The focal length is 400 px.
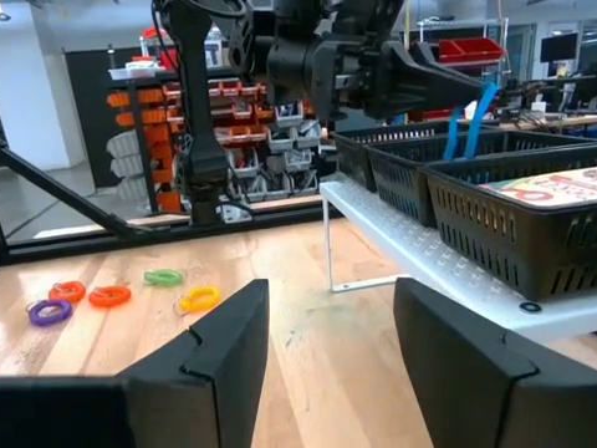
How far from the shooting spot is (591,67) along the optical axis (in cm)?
457.1

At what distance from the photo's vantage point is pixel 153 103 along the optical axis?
2532 mm

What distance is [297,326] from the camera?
44.7 cm

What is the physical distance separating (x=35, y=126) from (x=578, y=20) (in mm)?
6265

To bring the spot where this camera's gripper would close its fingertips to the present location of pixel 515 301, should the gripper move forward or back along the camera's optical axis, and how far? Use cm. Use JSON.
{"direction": "forward", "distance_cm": 9.6}

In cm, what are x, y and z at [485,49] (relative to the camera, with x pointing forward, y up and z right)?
(413.5, 178.9, 191.6)

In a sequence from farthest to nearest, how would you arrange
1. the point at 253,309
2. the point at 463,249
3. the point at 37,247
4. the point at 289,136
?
the point at 289,136
the point at 37,247
the point at 463,249
the point at 253,309

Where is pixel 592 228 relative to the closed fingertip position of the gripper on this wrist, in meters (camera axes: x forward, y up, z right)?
(0.072, 0.017, 0.123)

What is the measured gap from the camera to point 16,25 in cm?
420.0

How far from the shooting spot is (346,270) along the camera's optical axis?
56.8cm

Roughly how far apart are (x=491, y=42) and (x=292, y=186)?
3.081 m

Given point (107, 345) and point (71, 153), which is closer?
point (107, 345)

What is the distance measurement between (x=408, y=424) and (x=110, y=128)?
389.5 centimetres

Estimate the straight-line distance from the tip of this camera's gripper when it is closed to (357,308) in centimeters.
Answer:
37.8

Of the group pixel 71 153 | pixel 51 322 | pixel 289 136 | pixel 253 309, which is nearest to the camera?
pixel 253 309

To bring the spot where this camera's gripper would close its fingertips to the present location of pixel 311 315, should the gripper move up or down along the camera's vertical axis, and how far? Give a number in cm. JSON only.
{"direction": "down", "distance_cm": 8.6}

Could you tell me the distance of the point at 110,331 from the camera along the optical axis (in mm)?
463

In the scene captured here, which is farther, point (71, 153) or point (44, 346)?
point (71, 153)

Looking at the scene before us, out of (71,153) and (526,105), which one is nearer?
(526,105)

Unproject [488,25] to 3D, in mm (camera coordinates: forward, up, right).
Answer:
(4599, 2261, 2160)

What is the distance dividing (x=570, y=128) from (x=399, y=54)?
2921 millimetres

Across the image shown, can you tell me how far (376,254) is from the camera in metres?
0.610

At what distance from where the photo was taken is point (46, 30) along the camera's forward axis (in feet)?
13.870

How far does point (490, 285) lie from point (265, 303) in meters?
0.172

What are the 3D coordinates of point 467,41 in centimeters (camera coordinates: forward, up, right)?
(409.9, 185.0, 171.0)

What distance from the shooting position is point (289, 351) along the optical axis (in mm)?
405

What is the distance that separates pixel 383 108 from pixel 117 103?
8.888ft
